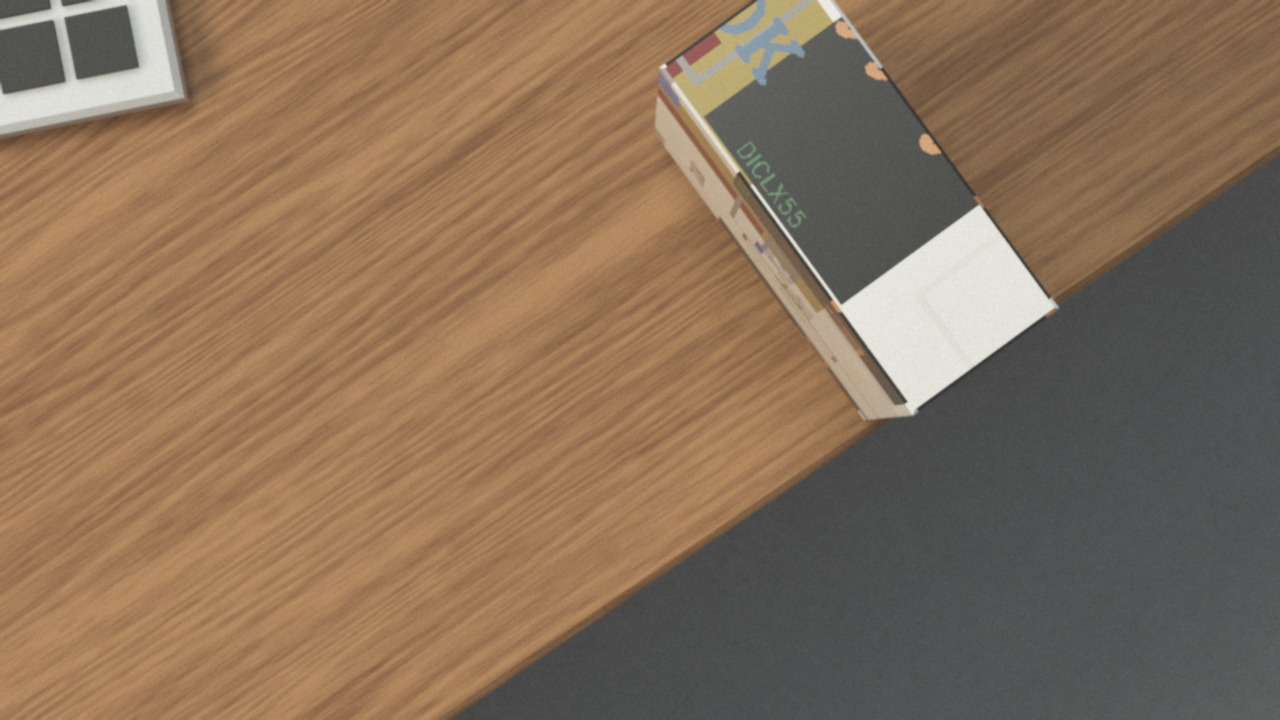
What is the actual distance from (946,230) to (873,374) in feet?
0.14

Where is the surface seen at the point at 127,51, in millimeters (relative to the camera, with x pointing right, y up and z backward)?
(-130, 78, -969)

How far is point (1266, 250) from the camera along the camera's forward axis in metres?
1.80

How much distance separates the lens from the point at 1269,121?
0.99m

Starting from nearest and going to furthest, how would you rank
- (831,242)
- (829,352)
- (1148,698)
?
(831,242)
(829,352)
(1148,698)

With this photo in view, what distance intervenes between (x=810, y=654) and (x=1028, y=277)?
99.8 centimetres

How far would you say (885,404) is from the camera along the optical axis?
870 mm

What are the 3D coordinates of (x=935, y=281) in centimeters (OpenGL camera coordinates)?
(6.3, 1.7, -81.3)

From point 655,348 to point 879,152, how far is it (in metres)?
0.18

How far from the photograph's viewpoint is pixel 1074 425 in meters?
1.80

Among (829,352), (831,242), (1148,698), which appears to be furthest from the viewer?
(1148,698)

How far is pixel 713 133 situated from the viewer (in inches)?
32.04

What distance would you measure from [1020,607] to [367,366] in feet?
2.82

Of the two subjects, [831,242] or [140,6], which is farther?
[140,6]

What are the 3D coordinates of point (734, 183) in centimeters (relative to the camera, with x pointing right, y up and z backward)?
(2.1, 3.9, -84.1)

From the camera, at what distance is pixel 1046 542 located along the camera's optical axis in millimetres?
1800

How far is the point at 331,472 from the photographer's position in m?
0.98

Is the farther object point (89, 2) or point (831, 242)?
point (89, 2)

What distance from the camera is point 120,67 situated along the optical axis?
969 millimetres

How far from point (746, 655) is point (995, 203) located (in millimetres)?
833

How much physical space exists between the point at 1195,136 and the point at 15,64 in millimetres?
302

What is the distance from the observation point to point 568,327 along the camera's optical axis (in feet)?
3.23
